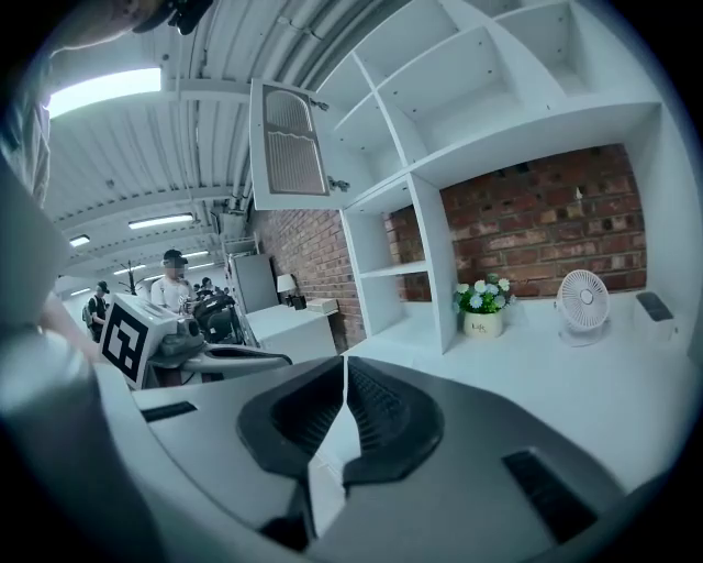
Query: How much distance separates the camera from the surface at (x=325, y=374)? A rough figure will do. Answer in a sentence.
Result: The surface at (x=325, y=374) is at a depth of 89 millimetres.
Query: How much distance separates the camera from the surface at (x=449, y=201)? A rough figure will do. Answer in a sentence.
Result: The surface at (x=449, y=201) is at a depth of 564 millimetres.
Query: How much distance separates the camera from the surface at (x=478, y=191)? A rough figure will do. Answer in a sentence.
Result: The surface at (x=478, y=191) is at a depth of 475 millimetres.
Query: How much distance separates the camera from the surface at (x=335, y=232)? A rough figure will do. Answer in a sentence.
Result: The surface at (x=335, y=232) is at a depth of 1132 millimetres.
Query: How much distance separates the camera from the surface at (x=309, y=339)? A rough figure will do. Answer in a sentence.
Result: The surface at (x=309, y=339) is at a depth of 1103 millimetres.
